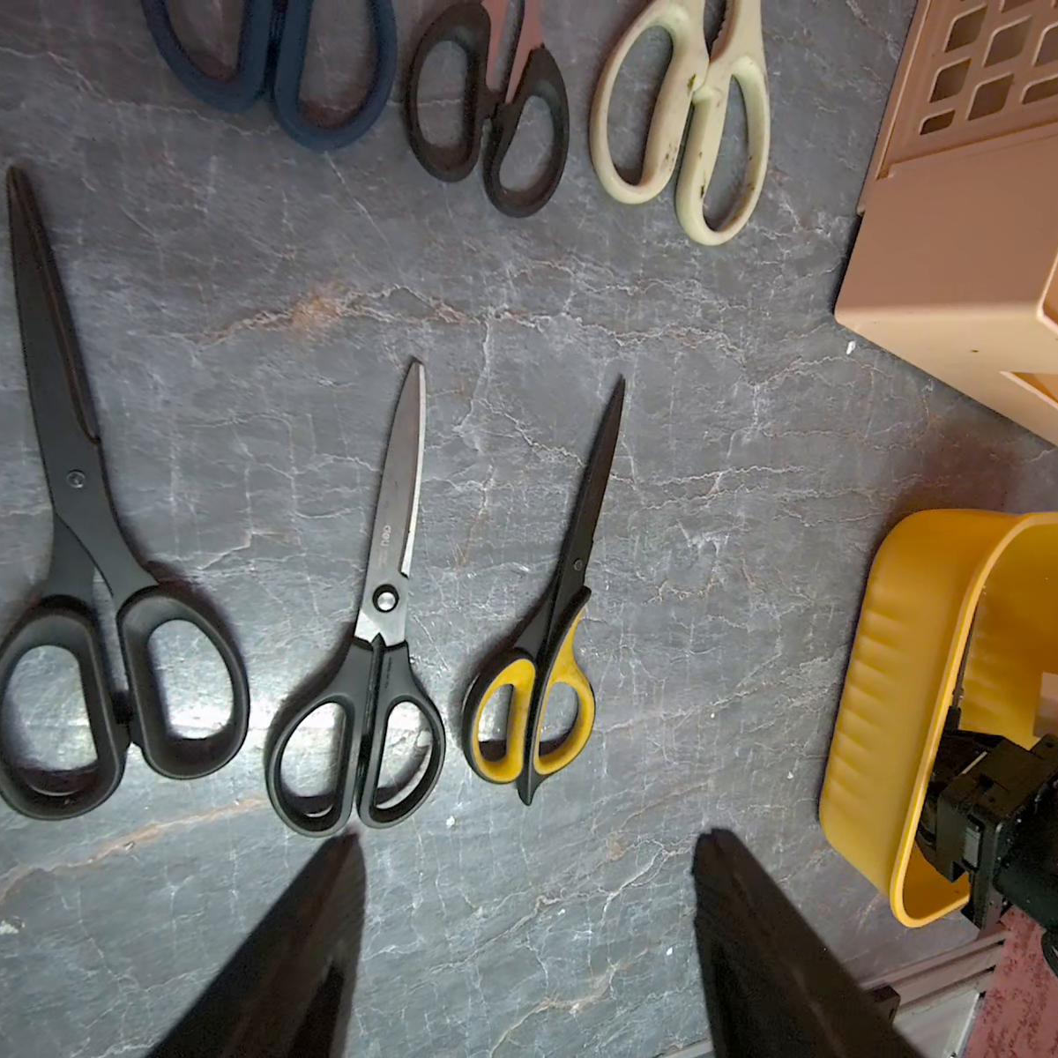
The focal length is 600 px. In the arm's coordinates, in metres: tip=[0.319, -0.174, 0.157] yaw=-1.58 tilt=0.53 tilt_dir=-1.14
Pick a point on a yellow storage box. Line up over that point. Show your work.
Yellow storage box: pixel (869, 696)
Going straight down, the gripper lands at: (343, 579)
Error right in the image ≈ 0.295 m
Error up in the image ≈ -0.110 m
Image right, in the arm's axes = (cos(yaw), sin(yaw)) = (cos(-1.58), sin(-1.58)) = (-0.009, -1.000)
Image up, in the arm's axes = (-sin(yaw), cos(yaw)) = (1.000, -0.009)
Move = error right * image right + error up * image up = 0.295 * (-0.009, -1.000) + (-0.110) * (1.000, -0.009) = (-0.113, -0.294) m
Target = tip + move = (0.319, -0.174) + (-0.113, -0.294) = (0.206, -0.468) m
Distance to move = sqrt((-0.113)^2 + (-0.294)^2) = 0.315 m
Already lined up (within 0.02 m)? 0.315 >= 0.02, so no
